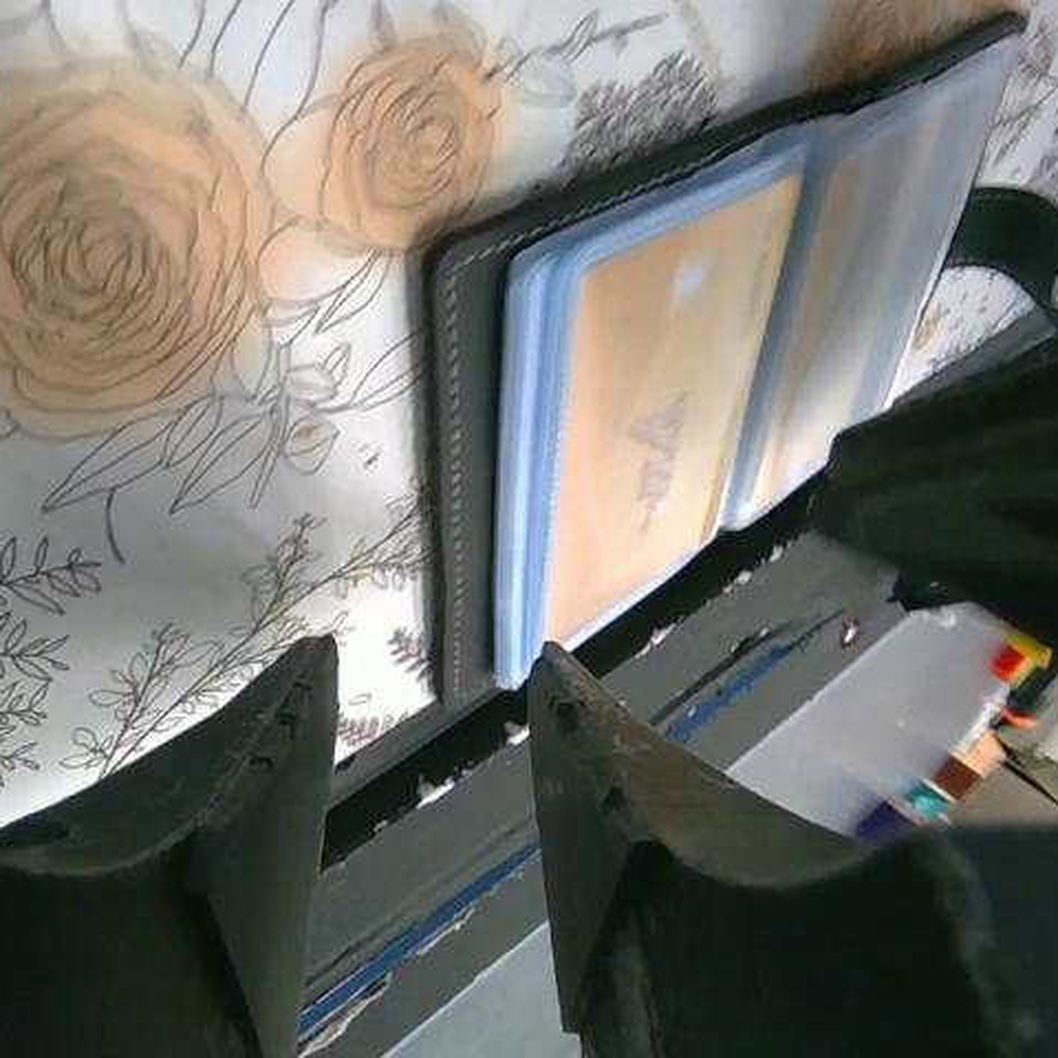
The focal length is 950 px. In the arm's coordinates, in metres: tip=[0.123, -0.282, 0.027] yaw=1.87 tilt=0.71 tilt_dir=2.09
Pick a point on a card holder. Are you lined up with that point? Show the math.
Card holder: at (472, 254)
Going straight down, the gripper lands at: (353, 590)
Gap right in the image ≈ 0.020 m
Gap up in the image ≈ 0.057 m
Image right, in the arm's axes = (cos(yaw), sin(yaw)) = (cos(1.87), sin(1.87)) = (-0.295, 0.956)
Image up, in the arm's axes = (-sin(yaw), cos(yaw)) = (-0.956, -0.295)
Move = gap right × image right + gap up × image up = 0.020 × (-0.295, 0.956) + 0.057 × (-0.956, -0.295) = (-0.060, 0.002) m
Goal = tip + move = (0.123, -0.282) + (-0.060, 0.002) = (0.063, -0.280) m
Length of the move = √((-0.060)² + 0.002²) = 0.060 m
Lined up (within 0.02 m)? 0.060 ≥ 0.02, so no
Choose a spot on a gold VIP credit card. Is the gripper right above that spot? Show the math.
Gold VIP credit card: at (666, 325)
Going straight down, the gripper lands at: (353, 590)
Gap right in the image ≈ 0.058 m
Gap up in the image ≈ 0.035 m
Image right, in the arm's axes = (cos(yaw), sin(yaw)) = (cos(1.87), sin(1.87)) = (-0.295, 0.956)
Image up, in the arm's axes = (-sin(yaw), cos(yaw)) = (-0.956, -0.295)
Move = gap right × image right + gap up × image up = 0.058 × (-0.295, 0.956) + 0.035 × (-0.956, -0.295) = (-0.051, 0.045) m
Goal = tip + move = (0.123, -0.282) + (-0.051, 0.045) = (0.072, -0.237) m
Length of the move = √((-0.051)² + 0.045²) = 0.068 m
Lined up (within 0.02 m)? 0.068 ≥ 0.02, so no
